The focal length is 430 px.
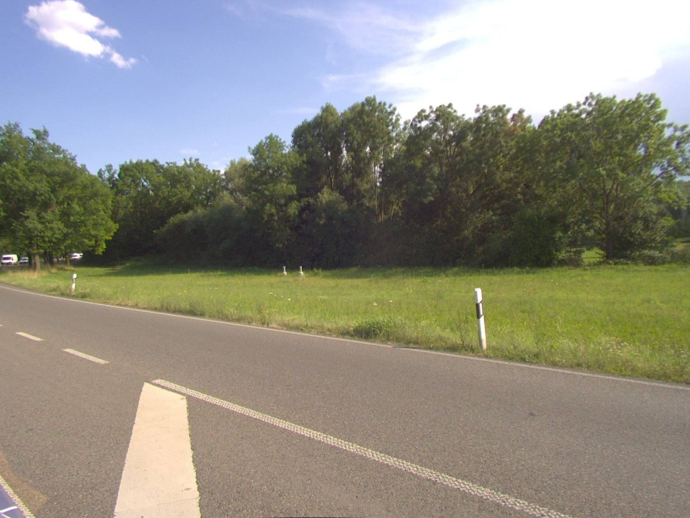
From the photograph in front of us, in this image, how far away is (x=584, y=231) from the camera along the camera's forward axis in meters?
37.0

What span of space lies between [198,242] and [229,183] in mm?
19038

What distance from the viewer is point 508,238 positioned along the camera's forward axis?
122ft

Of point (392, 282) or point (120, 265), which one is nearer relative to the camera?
point (392, 282)

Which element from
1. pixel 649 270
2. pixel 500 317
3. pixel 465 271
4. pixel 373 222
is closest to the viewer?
pixel 500 317

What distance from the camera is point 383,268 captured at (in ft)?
141

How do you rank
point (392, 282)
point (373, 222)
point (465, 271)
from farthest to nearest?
point (373, 222) → point (465, 271) → point (392, 282)

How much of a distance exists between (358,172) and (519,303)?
37.3m

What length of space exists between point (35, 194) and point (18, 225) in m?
4.19

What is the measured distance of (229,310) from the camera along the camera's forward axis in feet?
39.1

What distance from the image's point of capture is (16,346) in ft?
23.7

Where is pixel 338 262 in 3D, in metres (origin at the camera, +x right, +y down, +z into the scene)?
(-0.72, 0.31, 46.08)

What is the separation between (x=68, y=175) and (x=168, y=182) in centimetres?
3274

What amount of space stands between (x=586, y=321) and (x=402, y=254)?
30687 mm

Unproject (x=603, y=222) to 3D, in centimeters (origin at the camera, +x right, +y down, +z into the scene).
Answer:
(2109, -288, 3685)

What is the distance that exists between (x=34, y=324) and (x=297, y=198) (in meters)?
40.2

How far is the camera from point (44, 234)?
135 ft

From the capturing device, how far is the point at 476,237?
40.8 meters

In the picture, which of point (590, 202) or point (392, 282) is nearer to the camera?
point (392, 282)

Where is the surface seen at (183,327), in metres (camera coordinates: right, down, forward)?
(-3.71, 1.53, 9.67)

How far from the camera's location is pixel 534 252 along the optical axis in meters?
36.1

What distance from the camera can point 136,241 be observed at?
73.8 meters

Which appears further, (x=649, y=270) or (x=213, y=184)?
(x=213, y=184)
